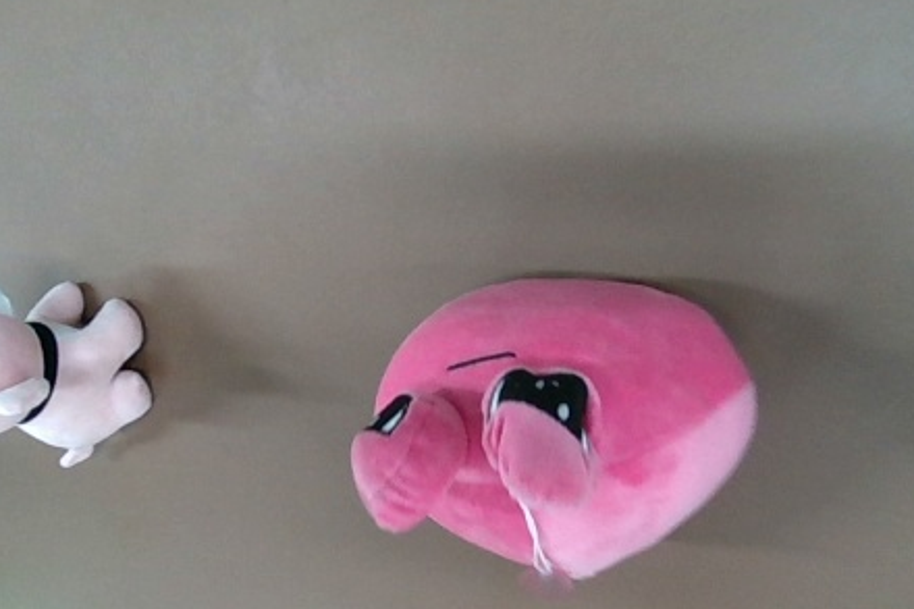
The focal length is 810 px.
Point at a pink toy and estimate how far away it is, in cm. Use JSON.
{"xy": [563, 418], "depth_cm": 29.5}
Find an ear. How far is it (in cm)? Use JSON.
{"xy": [23, 398], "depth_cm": 48.2}
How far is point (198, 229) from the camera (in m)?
0.56
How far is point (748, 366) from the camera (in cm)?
42.9
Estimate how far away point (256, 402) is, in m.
0.58
